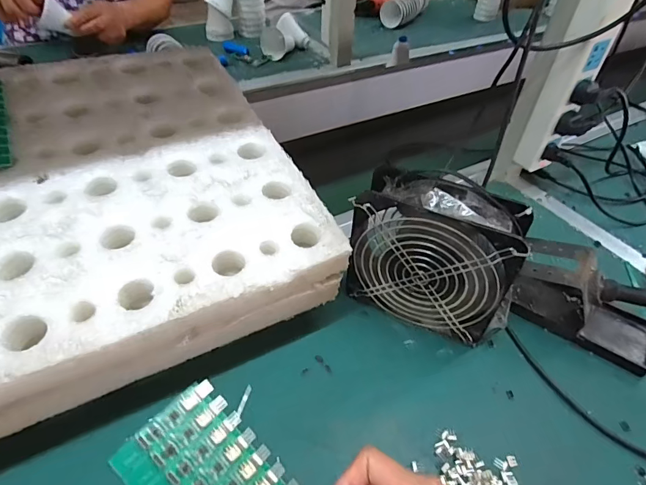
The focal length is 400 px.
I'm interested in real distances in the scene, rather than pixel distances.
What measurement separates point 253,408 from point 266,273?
4.85 inches

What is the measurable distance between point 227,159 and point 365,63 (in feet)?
2.20

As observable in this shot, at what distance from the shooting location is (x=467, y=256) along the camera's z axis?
338mm

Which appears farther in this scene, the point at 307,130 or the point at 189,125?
the point at 307,130

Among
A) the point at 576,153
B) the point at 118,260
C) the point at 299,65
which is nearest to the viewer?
the point at 118,260

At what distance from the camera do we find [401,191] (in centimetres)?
37.2

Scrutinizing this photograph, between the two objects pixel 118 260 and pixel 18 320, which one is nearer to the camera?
pixel 18 320

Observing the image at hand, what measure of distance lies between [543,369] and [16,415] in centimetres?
44.5

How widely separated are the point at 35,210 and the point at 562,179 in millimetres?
657

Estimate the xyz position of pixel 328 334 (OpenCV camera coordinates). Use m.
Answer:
(0.006, 0.095, 0.410)

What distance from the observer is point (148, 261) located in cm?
31.5

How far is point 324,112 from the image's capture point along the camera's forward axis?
2.299 ft

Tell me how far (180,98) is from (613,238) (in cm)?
57.8

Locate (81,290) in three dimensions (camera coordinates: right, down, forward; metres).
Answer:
(-0.174, 0.035, 0.294)

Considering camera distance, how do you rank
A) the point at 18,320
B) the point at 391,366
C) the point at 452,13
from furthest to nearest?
the point at 452,13, the point at 391,366, the point at 18,320

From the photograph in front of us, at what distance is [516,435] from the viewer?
35.0 centimetres

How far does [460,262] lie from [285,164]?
0.631 feet

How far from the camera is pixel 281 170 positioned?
395mm

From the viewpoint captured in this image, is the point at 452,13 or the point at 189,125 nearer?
the point at 189,125

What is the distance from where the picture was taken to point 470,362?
0.40m

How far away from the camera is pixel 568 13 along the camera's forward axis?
461mm

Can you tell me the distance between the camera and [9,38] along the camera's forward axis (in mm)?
953

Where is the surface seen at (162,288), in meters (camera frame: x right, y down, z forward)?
(-0.120, 0.034, 0.302)
